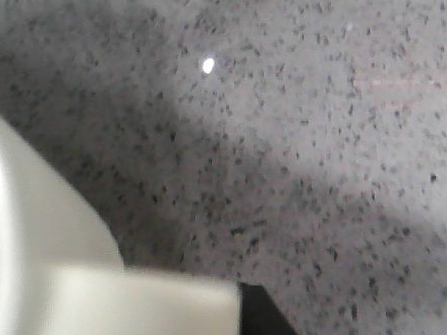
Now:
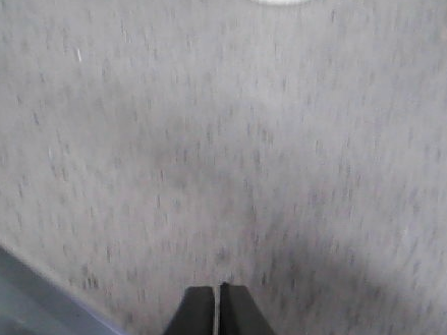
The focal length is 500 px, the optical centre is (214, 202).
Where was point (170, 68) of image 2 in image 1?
out of view
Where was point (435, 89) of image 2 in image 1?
out of view
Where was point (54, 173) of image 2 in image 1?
out of view
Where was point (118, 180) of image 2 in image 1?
out of view
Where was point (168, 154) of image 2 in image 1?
out of view
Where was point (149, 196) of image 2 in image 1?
out of view
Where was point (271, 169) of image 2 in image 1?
out of view
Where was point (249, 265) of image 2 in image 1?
out of view
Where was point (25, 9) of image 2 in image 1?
out of view
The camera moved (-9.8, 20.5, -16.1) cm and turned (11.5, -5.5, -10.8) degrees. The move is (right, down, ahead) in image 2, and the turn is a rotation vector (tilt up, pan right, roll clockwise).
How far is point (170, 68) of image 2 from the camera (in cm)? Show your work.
Same point in image 1: out of view, so can't triangulate
Depth ≈ 27.6 cm
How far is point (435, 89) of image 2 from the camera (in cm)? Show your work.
Same point in image 1: out of view, so can't triangulate
Depth ≈ 26.7 cm
